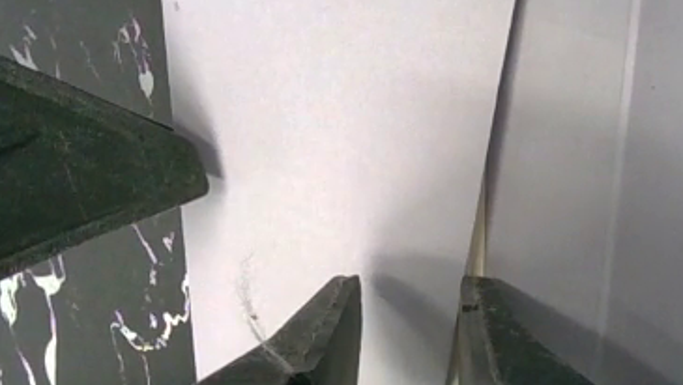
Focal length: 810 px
I'm wondering how far the surface at (599, 311) is from the surface at (446, 146).
A) 0.8 inches B) 1.5 inches
-> B
What is the distance between the surface at (672, 268) and the surface at (406, 195), measured point to point?
A) 2.0 inches B) 1.4 inches
-> A
Please compute the straight-line distance between the surface at (367, 109) and the surface at (167, 374).
A) 2.4 inches B) 1.2 inches C) 4.8 inches D) 0.6 inches
-> C
I'm trying to tell which is farther from the camera, the surface at (167, 374) or the surface at (599, 311).
A) the surface at (167, 374) B) the surface at (599, 311)
-> A
Which object has the greater depth, the surface at (446, 146) or the surface at (672, 268)?
A) the surface at (446, 146) B) the surface at (672, 268)
-> A
What's the camera depth reading for the surface at (406, 195)?
A) 1.8 inches B) 3.3 inches C) 6.0 inches D) 1.0 inches
-> C
